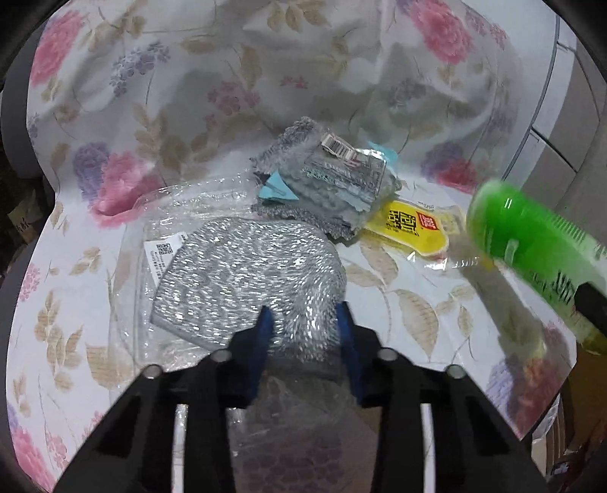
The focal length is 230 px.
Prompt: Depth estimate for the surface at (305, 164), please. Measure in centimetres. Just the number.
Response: 20.6

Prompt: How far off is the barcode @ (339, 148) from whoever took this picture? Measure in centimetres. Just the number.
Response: 22.9

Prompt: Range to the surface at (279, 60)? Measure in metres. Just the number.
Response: 0.166

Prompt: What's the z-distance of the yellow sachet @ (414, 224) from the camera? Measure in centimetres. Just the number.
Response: 22.1

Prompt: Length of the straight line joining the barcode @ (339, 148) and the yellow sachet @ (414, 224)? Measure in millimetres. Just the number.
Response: 112

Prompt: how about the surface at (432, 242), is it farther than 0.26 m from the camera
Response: No.

